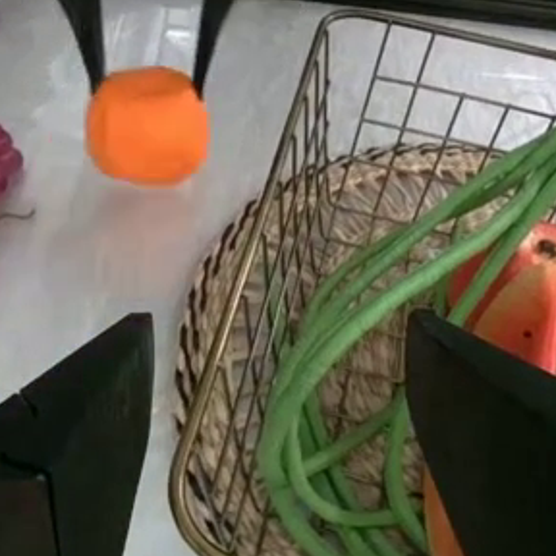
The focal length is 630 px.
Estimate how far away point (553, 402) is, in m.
0.072
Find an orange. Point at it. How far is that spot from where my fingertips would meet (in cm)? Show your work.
Where the fingertips would meet: pixel (293, 345), depth ≈ 10.9 cm
Orange: pixel (145, 111), depth ≈ 37.1 cm
Ahead = object depth − fingertip depth = 37.1 − 10.9 = 26.2 cm
Right of the fingertips ≈ -6.1 cm
Down from the fingertips ≈ -9.3 cm
Straight-line distance = √(ahead² + right² + down²) = √(26.2² + (-6.1)² + (-9.3)²) = 28.5 cm
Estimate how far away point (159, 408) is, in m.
0.316
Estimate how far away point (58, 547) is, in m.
0.063
